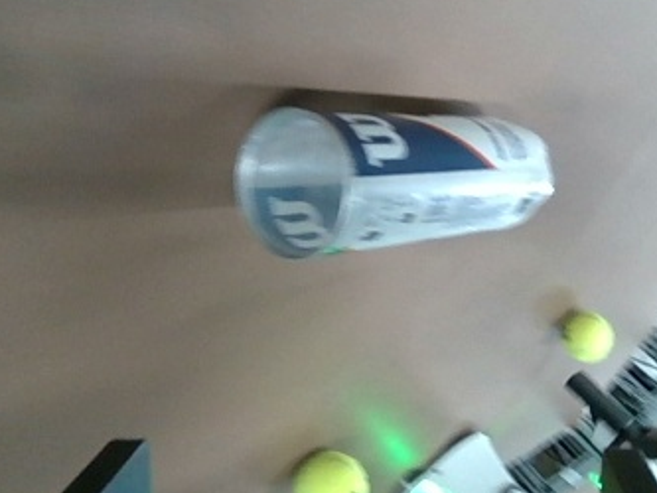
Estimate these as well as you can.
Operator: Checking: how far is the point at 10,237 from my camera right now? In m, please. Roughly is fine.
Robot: That's 0.35 meters.
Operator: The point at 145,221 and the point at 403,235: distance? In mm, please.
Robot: Close to 128 millimeters.
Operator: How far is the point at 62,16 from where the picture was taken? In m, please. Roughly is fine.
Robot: Depth: 0.29 meters.
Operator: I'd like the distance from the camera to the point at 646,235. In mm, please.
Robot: It's 1004 millimeters away.
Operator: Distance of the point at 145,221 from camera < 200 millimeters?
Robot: No.
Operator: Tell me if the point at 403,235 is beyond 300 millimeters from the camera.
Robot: Yes.
